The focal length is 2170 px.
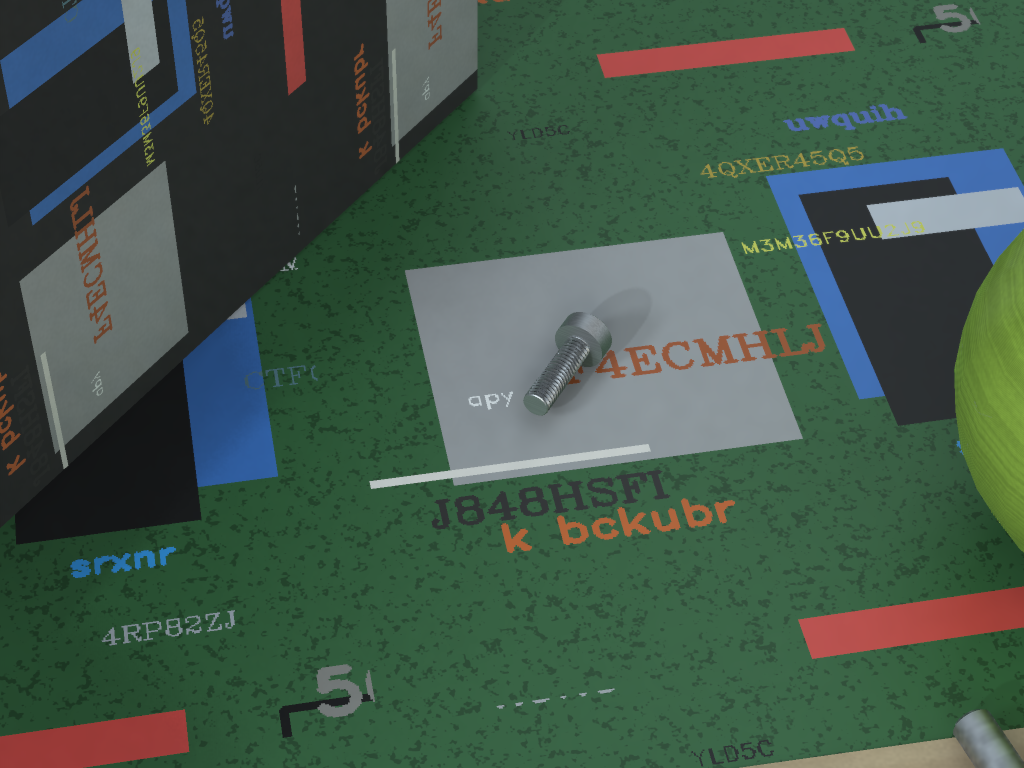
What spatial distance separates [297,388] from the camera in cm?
38.8

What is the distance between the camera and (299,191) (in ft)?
1.321

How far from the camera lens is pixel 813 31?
0.464 metres

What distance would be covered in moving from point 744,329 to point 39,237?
13.2 centimetres

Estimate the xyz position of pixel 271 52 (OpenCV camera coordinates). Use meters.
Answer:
(-0.042, -0.057, 0.375)

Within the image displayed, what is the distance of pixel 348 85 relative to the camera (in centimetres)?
40.2

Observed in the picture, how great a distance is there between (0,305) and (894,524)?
5.96 inches

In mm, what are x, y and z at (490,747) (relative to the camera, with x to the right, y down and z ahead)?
(-3, 56, 334)

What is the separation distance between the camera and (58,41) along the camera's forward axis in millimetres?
324

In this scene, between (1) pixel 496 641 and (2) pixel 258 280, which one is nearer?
(1) pixel 496 641

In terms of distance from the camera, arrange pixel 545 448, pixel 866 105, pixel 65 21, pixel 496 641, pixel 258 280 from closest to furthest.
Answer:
pixel 65 21 < pixel 496 641 < pixel 545 448 < pixel 258 280 < pixel 866 105

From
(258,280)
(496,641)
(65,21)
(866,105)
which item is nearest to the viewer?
(65,21)

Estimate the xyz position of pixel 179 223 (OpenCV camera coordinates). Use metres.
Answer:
(-0.057, -0.028, 0.372)

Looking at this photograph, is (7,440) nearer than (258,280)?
Yes

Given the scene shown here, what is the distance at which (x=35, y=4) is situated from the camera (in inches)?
12.44

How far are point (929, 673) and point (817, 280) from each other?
9.2cm

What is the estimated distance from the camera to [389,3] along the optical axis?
403 mm

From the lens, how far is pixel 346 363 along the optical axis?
392mm

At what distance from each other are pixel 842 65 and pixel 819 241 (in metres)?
0.056

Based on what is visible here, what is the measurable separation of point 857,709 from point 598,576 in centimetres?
4.8

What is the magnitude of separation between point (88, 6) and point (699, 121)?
0.154 metres

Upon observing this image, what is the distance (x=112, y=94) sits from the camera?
0.341 meters

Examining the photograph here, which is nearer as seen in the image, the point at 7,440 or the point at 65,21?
the point at 65,21
